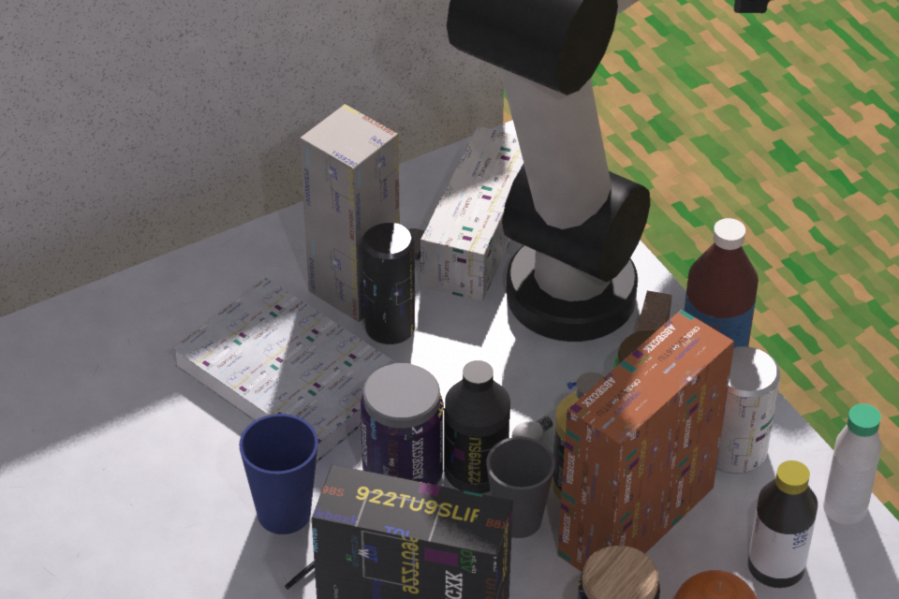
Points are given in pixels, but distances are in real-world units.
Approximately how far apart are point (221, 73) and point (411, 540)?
70.6 centimetres

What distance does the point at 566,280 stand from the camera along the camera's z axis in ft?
7.42

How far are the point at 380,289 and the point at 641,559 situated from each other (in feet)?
1.48

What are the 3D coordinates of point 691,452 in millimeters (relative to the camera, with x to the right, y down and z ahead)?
(229, 145, 2056)

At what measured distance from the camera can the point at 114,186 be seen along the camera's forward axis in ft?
7.78

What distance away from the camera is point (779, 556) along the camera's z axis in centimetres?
203.4

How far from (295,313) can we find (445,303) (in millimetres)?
164

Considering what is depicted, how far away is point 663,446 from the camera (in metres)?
1.99

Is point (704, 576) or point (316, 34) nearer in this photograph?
point (704, 576)

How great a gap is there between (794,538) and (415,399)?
0.38 m

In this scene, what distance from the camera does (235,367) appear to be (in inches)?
87.67

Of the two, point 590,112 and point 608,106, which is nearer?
point 590,112

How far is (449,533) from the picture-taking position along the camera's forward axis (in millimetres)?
1844

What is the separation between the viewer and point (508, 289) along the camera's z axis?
2312mm

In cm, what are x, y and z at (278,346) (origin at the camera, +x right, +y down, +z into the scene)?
(-17.6, 4.9, 224.7)

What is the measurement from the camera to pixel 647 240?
3.45 meters

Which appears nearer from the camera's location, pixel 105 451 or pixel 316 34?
pixel 105 451

